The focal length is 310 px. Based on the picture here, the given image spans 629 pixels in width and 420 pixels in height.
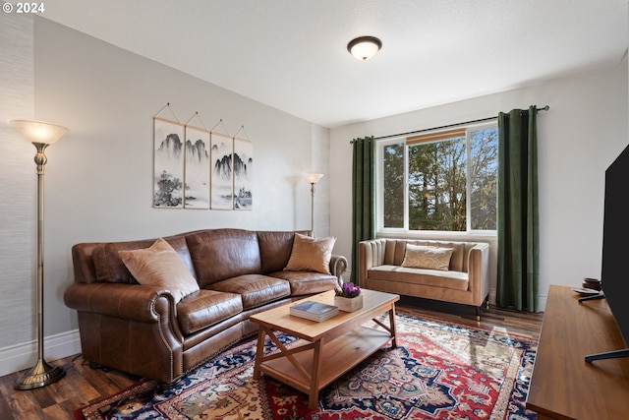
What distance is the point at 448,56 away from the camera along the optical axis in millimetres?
2936

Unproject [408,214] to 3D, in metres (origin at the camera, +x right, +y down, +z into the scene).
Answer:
(1.42, 0.07, 4.64)

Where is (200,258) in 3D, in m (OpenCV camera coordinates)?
(-1.10, 0.47, 2.98)

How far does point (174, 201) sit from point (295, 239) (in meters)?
1.46

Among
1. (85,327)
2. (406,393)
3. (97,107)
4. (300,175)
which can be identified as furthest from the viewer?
(300,175)

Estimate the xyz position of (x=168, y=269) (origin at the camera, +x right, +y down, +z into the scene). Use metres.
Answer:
(-1.13, 0.46, 2.38)

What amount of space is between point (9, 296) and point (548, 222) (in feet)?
16.6

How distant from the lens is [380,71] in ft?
10.6

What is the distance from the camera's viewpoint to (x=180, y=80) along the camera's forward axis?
327 cm

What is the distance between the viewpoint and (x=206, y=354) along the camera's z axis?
220cm

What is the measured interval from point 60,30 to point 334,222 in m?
4.06

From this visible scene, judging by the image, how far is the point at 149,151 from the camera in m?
3.01

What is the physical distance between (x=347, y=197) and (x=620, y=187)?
384cm

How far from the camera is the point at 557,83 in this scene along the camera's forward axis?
11.3 feet

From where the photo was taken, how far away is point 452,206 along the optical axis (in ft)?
14.0

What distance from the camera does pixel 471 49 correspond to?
111 inches

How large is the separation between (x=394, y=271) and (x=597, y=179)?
2337mm

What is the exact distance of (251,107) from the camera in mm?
4051

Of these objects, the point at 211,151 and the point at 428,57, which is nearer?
the point at 428,57

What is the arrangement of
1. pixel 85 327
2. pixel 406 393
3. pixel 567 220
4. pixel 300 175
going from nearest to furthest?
pixel 406 393 < pixel 85 327 < pixel 567 220 < pixel 300 175

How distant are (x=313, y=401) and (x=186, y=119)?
2.93 metres

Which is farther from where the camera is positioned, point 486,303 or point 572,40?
point 486,303

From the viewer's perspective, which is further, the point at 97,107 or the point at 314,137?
the point at 314,137
